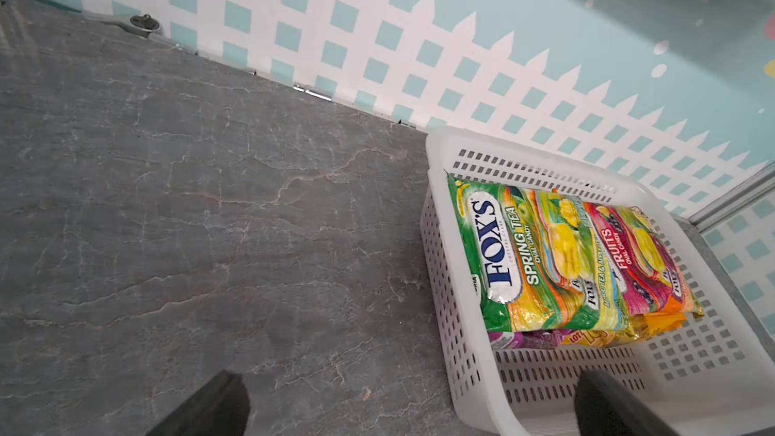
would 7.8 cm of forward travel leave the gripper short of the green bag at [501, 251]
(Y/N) Y
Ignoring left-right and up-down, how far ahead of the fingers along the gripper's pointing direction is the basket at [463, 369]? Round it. about 11 cm
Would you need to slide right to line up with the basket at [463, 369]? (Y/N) Y
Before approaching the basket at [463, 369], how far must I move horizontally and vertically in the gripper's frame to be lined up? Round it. right by 4 cm; down by 14 cm
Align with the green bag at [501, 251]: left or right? right
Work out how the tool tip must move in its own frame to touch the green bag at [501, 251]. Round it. right by 8 cm; down by 8 cm; forward by 17 cm
